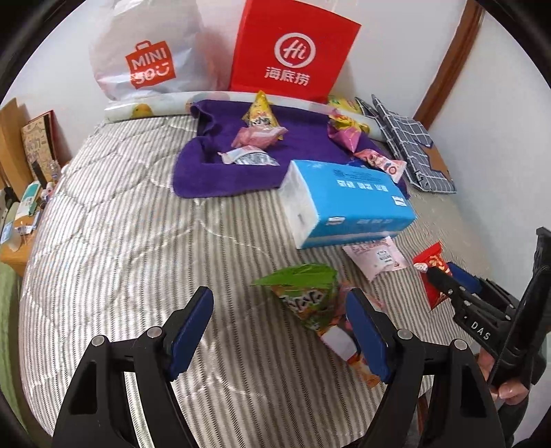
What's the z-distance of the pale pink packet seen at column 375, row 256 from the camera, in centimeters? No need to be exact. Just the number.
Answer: 23
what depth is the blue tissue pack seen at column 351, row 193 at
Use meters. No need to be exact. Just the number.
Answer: 0.21
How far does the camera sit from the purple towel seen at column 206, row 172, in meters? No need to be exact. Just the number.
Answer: 0.21
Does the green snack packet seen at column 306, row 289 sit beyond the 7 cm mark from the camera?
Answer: yes
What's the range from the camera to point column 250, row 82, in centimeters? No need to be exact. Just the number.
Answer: 36
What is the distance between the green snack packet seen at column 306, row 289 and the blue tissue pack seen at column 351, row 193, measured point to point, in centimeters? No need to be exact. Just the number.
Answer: 11
